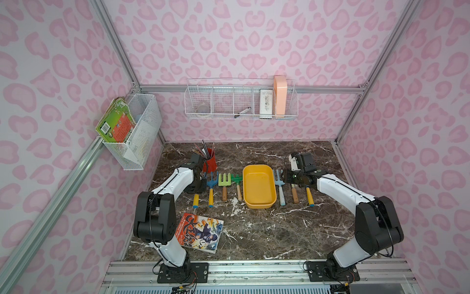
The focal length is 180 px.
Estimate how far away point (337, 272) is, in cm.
65.4
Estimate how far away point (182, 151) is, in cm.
119.2
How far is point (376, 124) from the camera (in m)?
0.953
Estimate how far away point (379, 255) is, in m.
0.790
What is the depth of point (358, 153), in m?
1.082
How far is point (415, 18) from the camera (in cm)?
71.9
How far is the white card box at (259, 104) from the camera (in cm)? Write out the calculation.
Real span ≈ 14.9 cm
Edge pixels: (259, 89), (259, 118)
Span in the image = 118 − 89 = 29 px
Distance from the camera = focal length × real span ÷ span in the image = 180 × 14.9 ÷ 29 = 92.5 cm
